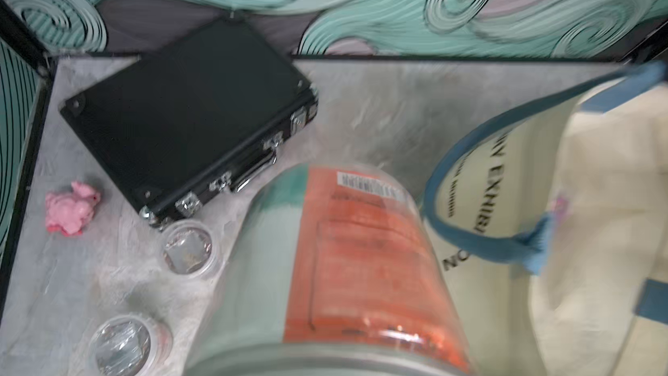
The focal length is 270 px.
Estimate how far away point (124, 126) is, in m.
0.355
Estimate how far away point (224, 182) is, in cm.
37.5
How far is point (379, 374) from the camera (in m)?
0.055
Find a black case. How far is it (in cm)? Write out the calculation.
Position in the image: (193, 121)
Opposite edges: (106, 171), (293, 66)
Apparent size = √((293 - 106)² + (171 - 66)²) = 214 px
Real size ≈ 28.4 cm
Distance from the camera = focal length · real size / apparent size = 270 · 28.4 / 214 = 35.8 cm
